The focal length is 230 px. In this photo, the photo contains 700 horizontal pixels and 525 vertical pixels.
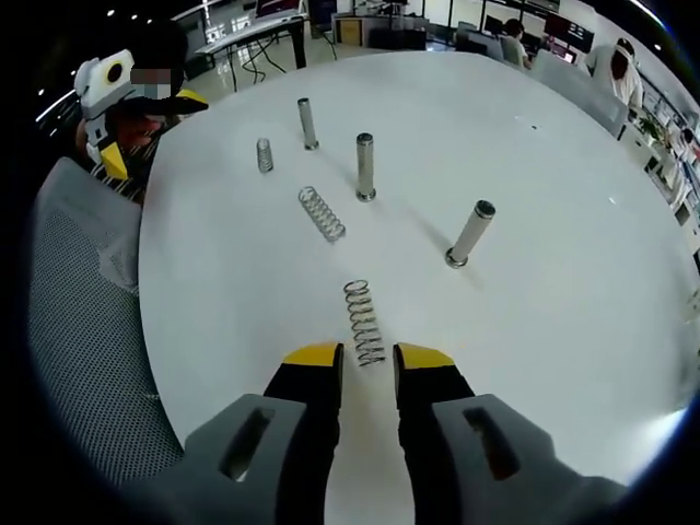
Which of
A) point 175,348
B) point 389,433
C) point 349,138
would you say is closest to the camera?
point 389,433

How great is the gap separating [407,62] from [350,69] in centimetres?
17.4

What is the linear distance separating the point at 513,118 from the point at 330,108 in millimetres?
352

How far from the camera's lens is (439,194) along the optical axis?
19.7cm

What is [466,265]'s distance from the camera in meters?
0.157

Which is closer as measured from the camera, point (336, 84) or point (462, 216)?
point (462, 216)

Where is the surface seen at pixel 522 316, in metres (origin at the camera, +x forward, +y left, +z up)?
(0.131, -0.117, -0.046)

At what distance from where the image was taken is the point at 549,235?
170 mm

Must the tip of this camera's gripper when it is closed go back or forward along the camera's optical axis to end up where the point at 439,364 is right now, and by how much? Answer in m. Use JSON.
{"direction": "back", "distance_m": 0.040}

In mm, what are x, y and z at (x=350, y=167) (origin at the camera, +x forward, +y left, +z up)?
(219, 8, 84)

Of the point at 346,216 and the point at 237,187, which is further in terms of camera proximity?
the point at 237,187

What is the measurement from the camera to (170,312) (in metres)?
0.140

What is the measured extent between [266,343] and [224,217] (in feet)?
0.421

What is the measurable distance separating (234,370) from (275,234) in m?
0.107

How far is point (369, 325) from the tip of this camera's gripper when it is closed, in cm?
2.1

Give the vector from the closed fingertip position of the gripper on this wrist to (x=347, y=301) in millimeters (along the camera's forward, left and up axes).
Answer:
(20, 11, 31)

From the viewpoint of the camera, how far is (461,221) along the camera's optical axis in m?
0.179

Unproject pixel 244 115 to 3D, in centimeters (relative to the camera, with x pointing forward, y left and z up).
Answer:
(32.2, 20.1, 24.2)

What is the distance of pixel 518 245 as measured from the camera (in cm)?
16.5

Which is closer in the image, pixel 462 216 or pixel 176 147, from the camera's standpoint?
pixel 462 216

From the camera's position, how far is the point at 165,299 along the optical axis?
0.146 metres

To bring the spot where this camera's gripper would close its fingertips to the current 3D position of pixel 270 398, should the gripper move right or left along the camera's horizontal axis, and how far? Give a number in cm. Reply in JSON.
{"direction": "left", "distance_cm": 3.4}

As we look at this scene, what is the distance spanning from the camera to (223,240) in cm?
17.7

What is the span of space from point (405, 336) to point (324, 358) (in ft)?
0.187

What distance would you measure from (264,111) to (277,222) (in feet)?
0.900

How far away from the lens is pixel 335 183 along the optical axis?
0.679 feet

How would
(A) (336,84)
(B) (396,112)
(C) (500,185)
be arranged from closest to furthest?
(C) (500,185)
(B) (396,112)
(A) (336,84)
